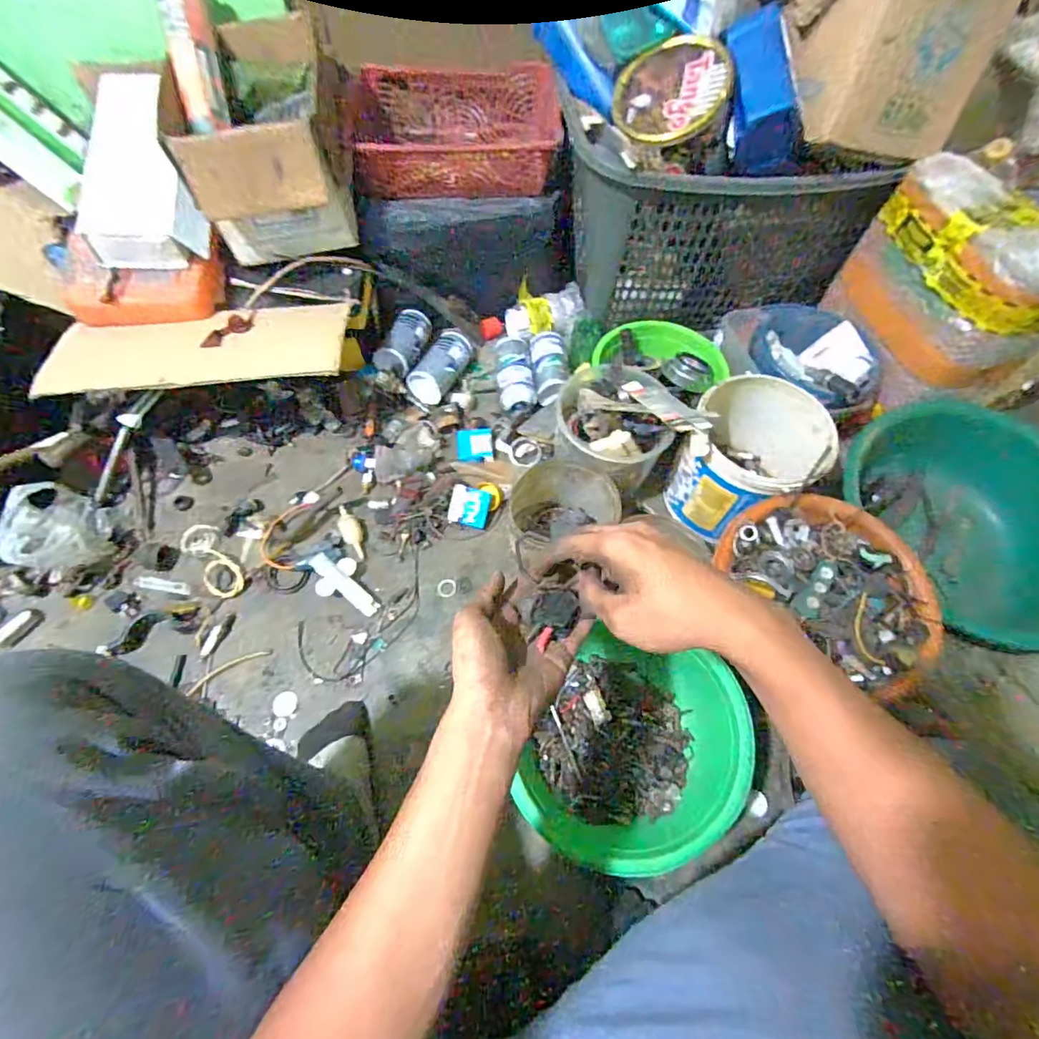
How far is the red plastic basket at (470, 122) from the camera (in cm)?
87.0
